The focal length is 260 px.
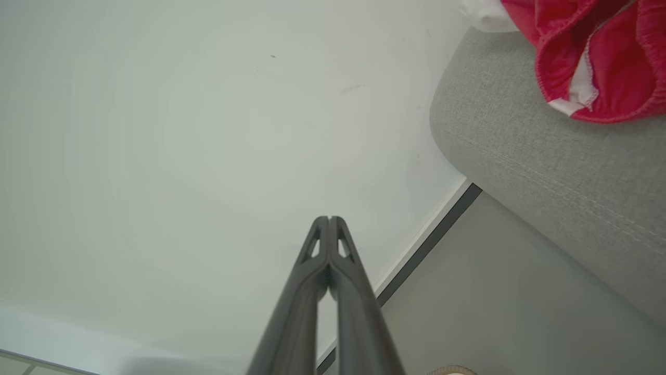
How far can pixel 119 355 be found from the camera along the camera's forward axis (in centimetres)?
89.5

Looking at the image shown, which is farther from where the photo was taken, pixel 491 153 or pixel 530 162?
pixel 491 153

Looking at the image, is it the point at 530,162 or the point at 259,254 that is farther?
the point at 259,254

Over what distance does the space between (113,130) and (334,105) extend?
47.6 cm

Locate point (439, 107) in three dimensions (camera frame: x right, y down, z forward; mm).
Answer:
(168, -152, 381)

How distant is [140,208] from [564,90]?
2.580 feet

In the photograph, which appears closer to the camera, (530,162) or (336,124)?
(530,162)

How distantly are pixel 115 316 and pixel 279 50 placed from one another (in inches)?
36.91

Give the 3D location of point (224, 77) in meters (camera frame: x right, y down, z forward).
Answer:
(-0.209, -0.258, 0.501)

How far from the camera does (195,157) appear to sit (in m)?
0.57

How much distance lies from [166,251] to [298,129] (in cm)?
49.6

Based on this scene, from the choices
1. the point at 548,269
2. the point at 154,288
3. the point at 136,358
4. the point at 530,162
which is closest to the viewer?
the point at 530,162

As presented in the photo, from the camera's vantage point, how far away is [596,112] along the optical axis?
160 millimetres

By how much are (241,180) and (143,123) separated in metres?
0.23

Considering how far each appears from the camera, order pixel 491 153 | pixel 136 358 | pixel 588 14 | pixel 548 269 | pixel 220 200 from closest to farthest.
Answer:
pixel 588 14 → pixel 491 153 → pixel 548 269 → pixel 220 200 → pixel 136 358

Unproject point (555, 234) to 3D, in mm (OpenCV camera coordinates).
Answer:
(211, 26, 226)

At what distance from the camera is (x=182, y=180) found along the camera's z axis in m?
0.60

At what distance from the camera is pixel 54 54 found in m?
0.45

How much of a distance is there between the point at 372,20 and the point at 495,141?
0.37m

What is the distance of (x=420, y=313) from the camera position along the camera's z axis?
705mm

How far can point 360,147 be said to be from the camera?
59.0cm

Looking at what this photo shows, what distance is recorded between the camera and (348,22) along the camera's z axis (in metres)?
0.47

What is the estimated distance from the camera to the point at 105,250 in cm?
67.3
